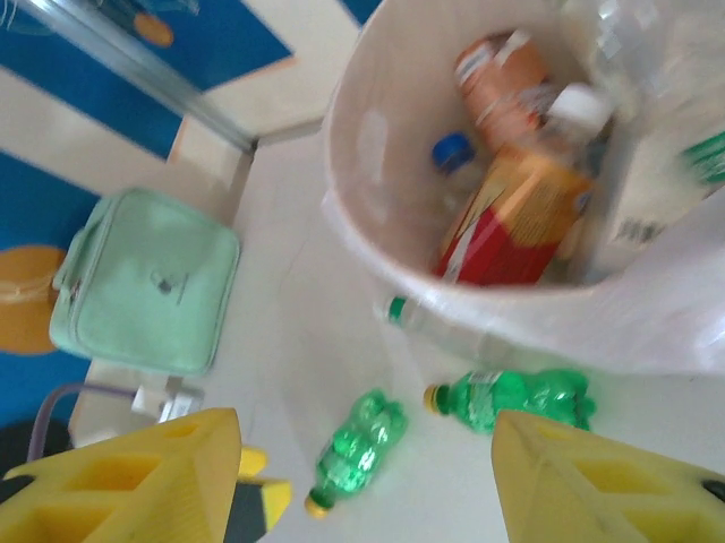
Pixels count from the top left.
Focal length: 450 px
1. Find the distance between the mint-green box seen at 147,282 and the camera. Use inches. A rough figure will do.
about 26 in
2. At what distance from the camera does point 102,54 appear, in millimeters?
about 715 mm
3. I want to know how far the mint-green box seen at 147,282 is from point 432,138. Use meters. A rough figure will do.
about 0.49 m
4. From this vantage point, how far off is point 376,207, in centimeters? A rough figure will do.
about 28 cm
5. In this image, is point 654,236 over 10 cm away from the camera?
yes
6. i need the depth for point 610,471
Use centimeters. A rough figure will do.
about 7 cm
